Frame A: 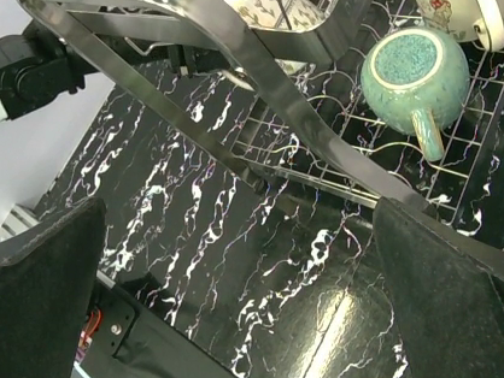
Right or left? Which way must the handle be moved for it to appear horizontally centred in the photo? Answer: Left.
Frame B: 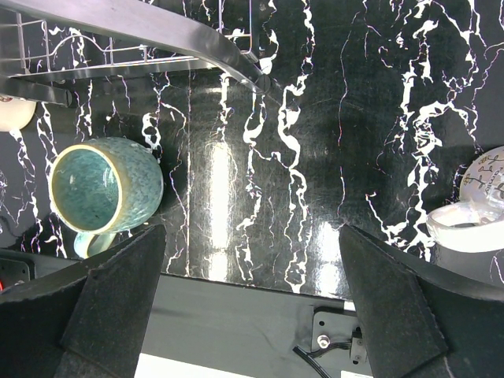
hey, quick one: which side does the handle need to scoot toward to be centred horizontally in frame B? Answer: Right.
